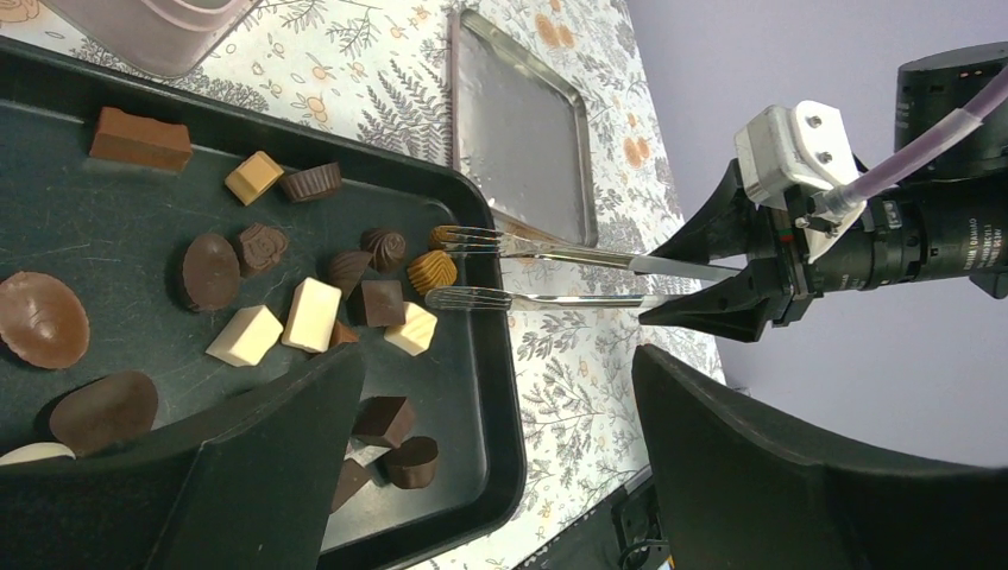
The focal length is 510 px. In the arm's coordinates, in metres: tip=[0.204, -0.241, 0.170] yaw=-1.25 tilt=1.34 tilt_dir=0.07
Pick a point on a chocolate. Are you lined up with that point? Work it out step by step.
Chocolate: at (43, 317)
Where the gripper would land if it went straight down: (266, 407)
Gap right in the image ≈ -0.094 m
Gap up in the image ≈ 0.022 m
Image right, in the arm's axes = (cos(yaw), sin(yaw)) = (cos(-1.25), sin(-1.25)) = (0.315, -0.949)
Image up, in the arm's axes = (-sin(yaw), cos(yaw)) = (0.949, 0.315)
Move = gap right × image right + gap up × image up = -0.094 × (0.315, -0.949) + 0.022 × (0.949, 0.315) = (-0.009, 0.096) m
New position = tip + move = (0.204, -0.241) + (-0.009, 0.096) = (0.195, -0.145) m
Distance to move = √((-0.009)² + 0.096²) = 0.096 m
Lined up (within 0.02 m)? 0.096 ≥ 0.02, so no
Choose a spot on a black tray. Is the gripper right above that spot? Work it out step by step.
Black tray: at (102, 219)
Where the gripper would land if it went straight down: (266, 407)
Gap right in the image ≈ -0.085 m
Gap up in the image ≈ 0.072 m
Image right, in the arm's axes = (cos(yaw), sin(yaw)) = (cos(-1.25), sin(-1.25)) = (0.315, -0.949)
Image up, in the arm's axes = (-sin(yaw), cos(yaw)) = (0.949, 0.315)
Move = gap right × image right + gap up × image up = -0.085 × (0.315, -0.949) + 0.072 × (0.949, 0.315) = (0.042, 0.103) m
New position = tip + move = (0.204, -0.241) + (0.042, 0.103) = (0.246, -0.138) m
Distance to move = √(0.042² + 0.103²) = 0.111 m
Lined up (within 0.02 m)? 0.111 ≥ 0.02, so no
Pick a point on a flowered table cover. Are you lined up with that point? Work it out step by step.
Flowered table cover: at (331, 64)
Where the gripper would land if it went straight down: (266, 407)
Gap right in the image ≈ 0.003 m
Gap up in the image ≈ 0.220 m
Image right, in the arm's axes = (cos(yaw), sin(yaw)) = (cos(-1.25), sin(-1.25)) = (0.315, -0.949)
Image up, in the arm's axes = (-sin(yaw), cos(yaw)) = (0.949, 0.315)
Move = gap right × image right + gap up × image up = 0.003 × (0.315, -0.949) + 0.220 × (0.949, 0.315) = (0.210, 0.066) m
New position = tip + move = (0.204, -0.241) + (0.210, 0.066) = (0.414, -0.175) m
Distance to move = √(0.210² + 0.066²) = 0.220 m
Lined up (within 0.02 m)? 0.220 ≥ 0.02, so no
